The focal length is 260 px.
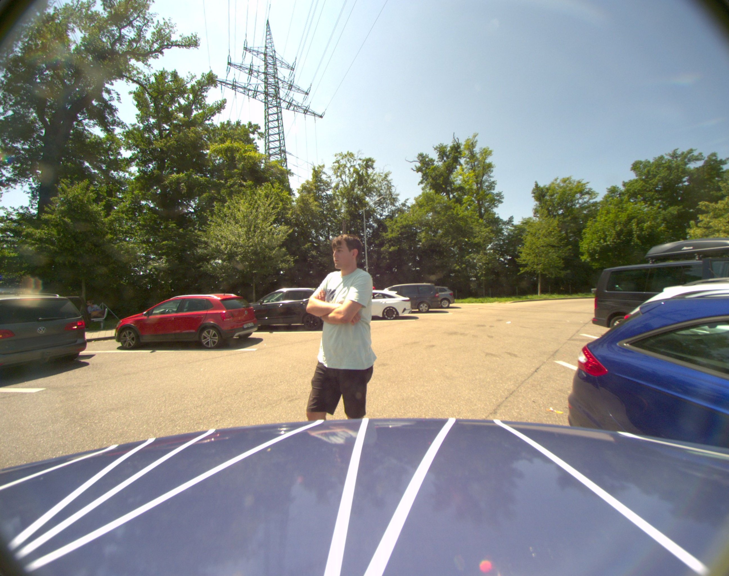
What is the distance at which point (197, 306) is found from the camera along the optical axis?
23.0ft

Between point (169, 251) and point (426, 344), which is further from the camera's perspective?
point (169, 251)

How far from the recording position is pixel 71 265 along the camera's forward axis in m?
11.2

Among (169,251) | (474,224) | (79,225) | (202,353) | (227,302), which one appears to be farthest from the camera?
(474,224)

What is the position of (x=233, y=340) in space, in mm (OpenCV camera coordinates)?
(-3590, 1348, 6933)

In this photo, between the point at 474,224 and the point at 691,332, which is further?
the point at 474,224

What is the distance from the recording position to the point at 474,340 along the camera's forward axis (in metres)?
7.71

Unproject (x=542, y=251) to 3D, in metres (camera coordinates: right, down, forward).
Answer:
(18.63, -4.12, 26.92)

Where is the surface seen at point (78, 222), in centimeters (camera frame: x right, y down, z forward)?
(-1351, -320, 1203)

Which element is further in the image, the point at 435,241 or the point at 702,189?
the point at 702,189

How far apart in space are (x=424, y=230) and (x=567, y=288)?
25368mm

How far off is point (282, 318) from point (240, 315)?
2277mm

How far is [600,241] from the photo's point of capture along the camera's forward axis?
2508cm

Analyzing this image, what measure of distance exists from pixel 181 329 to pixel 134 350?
5.11ft

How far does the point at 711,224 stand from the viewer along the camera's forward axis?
1416 cm

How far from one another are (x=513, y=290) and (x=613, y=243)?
11965mm

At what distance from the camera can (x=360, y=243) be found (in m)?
29.9

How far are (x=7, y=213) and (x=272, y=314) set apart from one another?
23.8 m

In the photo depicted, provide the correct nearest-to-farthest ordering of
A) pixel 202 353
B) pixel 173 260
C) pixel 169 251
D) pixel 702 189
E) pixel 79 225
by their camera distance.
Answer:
pixel 202 353
pixel 79 225
pixel 169 251
pixel 173 260
pixel 702 189

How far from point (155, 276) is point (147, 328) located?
15729 millimetres

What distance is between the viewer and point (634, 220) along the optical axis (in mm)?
23835

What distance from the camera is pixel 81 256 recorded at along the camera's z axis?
11.5 metres

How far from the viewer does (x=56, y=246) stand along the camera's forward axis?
11263 mm
